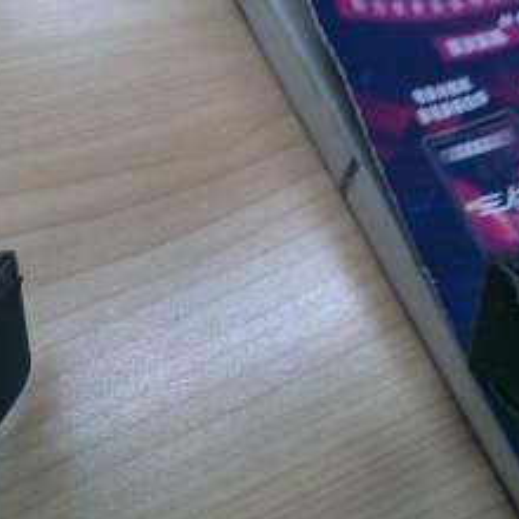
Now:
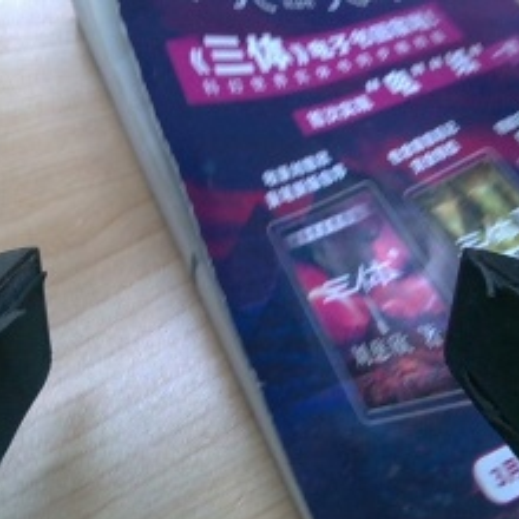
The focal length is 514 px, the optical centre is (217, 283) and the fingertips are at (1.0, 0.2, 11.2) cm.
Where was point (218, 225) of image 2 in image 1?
[380, 131]
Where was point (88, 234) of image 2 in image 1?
[233, 141]
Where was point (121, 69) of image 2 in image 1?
out of view
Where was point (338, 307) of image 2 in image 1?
[493, 222]
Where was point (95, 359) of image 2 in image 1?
[252, 256]
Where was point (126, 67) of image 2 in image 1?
out of view
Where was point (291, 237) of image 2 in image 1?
[443, 152]
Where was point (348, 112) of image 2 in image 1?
[484, 44]
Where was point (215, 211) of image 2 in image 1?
[377, 118]
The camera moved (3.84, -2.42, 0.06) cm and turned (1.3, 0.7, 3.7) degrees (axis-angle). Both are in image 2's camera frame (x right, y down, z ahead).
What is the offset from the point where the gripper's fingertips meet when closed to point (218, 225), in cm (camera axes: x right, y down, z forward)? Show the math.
Same point in image 1: (380, 131)
Lens distortion: small
Corrected for the turn = (380, 131) rotated by (-1.3, -0.7, -3.7) degrees = (362, 134)
Parallax in x = 362 - 218 = 144 px
Pixels from centre = 362 - 217 = 145 px
Depth = (focal length · move right - pixels from centre · move ahead) / parallax = (514 · 3.84 - 145 · 0.06) / 144 = (1973.76 - 8.7) / 144 = 1965.06 / 144 = 13.6 cm
Right of the camera = (x - centre x) · depth / focal length = (218 - 217) · 13.6 / 514 = 0.0 cm
Down from the camera = (y - centre y) · depth / focal length = (225 - 283) · 13.6 / 514 = -1.5 cm
From the fingertips = (right, down, depth) - fingertips = (0.0, -1.5, 13.6) - (1.0, 0.2, 11.2) = (-1.0, -1.7, 2.4) cm
Between the fingers? no
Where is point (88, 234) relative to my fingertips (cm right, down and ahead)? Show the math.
Same point in image 1: (233, 141)
Lens distortion: small
Corrected for the turn = (233, 141) rotated by (-1.3, -0.7, -3.7) degrees = (218, 153)
Parallax in x = 218 - 88 = 130 px
Pixels from centre = 218 - 217 = 1 px
Depth = (focal length · move right - pixels from centre · move ahead) / parallax = (514 · 3.84 - 1 · 0.06) / 130 = (1973.76 - 0.06) / 130 = 1973.7 / 130 = 15.2 cm
Right of the camera = (x - centre x) · depth / focal length = (88 - 217) · 15.2 / 514 = -3.8 cm
Down from the camera = (y - centre y) · depth / focal length = (234 - 283) · 15.2 / 514 = -1.4 cm
From the fingertips = (right, down, depth) - fingertips = (-3.8, -1.4, 15.2) - (1.0, 0.2, 11.2) = (-4.8, -1.6, 4.0) cm
Between the fingers? no
